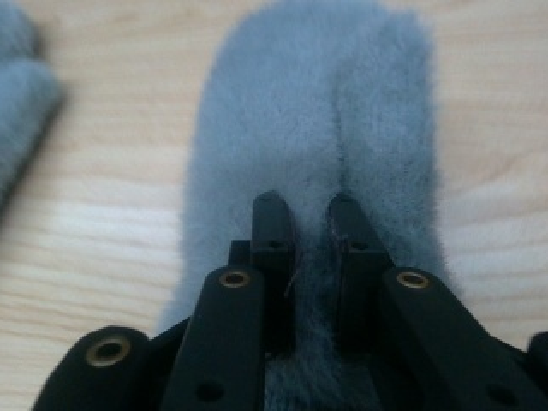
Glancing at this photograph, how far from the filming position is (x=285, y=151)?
10.3 cm

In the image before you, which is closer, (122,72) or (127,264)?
(127,264)

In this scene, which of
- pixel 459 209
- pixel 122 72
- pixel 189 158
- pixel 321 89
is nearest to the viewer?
pixel 321 89

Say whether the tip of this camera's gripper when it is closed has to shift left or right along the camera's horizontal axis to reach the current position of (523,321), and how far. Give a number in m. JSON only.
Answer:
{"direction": "right", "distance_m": 0.072}

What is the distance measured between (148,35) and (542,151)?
0.198 m

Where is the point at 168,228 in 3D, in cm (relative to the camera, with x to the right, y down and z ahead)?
(-4.2, 0.9, 14.6)

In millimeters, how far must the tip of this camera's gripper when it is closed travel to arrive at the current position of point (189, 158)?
70

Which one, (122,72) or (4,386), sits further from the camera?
(122,72)

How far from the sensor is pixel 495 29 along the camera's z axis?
17.9 centimetres

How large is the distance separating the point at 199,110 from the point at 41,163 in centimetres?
7.7

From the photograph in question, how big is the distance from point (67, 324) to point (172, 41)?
0.150 metres

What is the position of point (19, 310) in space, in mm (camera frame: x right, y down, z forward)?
(-95, 40, 136)

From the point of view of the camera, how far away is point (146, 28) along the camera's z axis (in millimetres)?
208

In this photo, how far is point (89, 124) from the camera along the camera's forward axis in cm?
17.8

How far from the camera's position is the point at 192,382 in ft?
0.160

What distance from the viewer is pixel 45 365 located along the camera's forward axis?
126mm

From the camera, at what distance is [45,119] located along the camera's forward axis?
17.4cm

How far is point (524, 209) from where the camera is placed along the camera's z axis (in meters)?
0.135

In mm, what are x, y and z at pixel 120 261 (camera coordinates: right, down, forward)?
(-59, 21, 142)

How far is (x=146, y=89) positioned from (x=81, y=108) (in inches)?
1.34

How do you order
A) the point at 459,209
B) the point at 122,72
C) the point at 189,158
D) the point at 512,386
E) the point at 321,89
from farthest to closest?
1. the point at 122,72
2. the point at 189,158
3. the point at 459,209
4. the point at 321,89
5. the point at 512,386

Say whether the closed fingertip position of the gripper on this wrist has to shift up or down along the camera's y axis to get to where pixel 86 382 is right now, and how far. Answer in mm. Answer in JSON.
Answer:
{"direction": "down", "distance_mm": 17}

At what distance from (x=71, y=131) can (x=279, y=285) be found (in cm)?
15.4

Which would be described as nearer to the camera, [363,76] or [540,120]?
[363,76]

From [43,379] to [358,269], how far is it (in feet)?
0.389

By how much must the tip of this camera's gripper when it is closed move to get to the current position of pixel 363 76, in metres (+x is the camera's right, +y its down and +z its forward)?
(0.023, -0.049, 0.010)

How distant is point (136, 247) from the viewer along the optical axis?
0.472ft
